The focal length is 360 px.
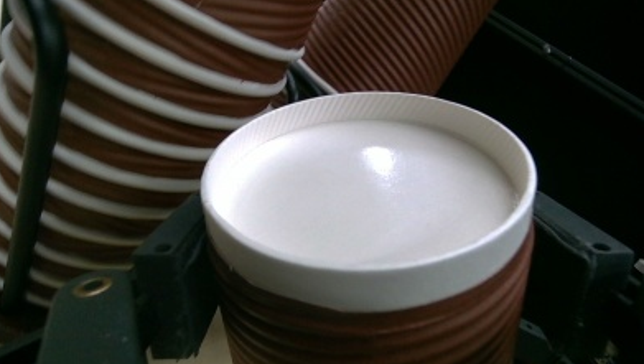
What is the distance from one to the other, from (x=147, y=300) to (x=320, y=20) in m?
0.154

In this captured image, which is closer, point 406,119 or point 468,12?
point 406,119

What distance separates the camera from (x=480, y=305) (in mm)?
61

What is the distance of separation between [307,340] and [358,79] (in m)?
0.135

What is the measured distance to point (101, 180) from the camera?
11.3 cm

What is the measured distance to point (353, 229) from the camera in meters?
0.071

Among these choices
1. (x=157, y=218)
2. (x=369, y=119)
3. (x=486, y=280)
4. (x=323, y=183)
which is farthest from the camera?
(x=157, y=218)

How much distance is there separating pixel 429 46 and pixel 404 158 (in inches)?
4.30

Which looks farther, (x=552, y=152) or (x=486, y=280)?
(x=552, y=152)

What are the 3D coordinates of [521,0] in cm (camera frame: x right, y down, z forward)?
(60.7, -55.2, 106.7)

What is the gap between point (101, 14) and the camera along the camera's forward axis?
0.090m

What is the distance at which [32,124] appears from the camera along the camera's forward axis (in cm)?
9.7

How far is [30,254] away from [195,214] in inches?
3.35

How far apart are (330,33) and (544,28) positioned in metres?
1.147

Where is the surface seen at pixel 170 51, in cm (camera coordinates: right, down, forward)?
(-4.1, -3.5, 9.7)

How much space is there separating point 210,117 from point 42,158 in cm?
4.8

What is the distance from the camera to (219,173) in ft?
0.267

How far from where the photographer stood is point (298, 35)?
0.394 feet

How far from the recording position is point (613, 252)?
0.216ft

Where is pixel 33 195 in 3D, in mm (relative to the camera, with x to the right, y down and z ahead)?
(-87, 4, 108)

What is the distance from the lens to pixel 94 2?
8.9cm

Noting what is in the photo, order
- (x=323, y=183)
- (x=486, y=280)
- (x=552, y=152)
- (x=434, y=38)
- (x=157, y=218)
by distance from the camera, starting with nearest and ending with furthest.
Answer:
(x=486, y=280), (x=323, y=183), (x=157, y=218), (x=434, y=38), (x=552, y=152)

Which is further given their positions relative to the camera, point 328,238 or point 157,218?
point 157,218
